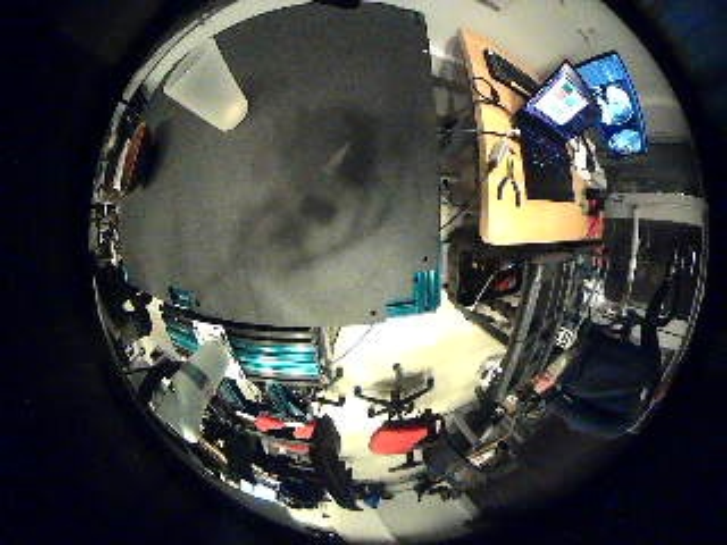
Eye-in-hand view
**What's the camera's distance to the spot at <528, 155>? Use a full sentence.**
From where the picture was taken, the spot at <528, 155> is about 39.7 cm away.

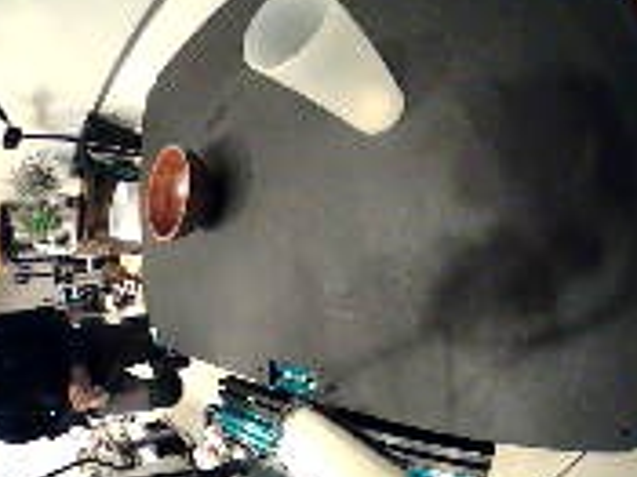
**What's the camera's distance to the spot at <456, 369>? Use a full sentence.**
From where the picture was taken, the spot at <456, 369> is about 27.1 cm away.

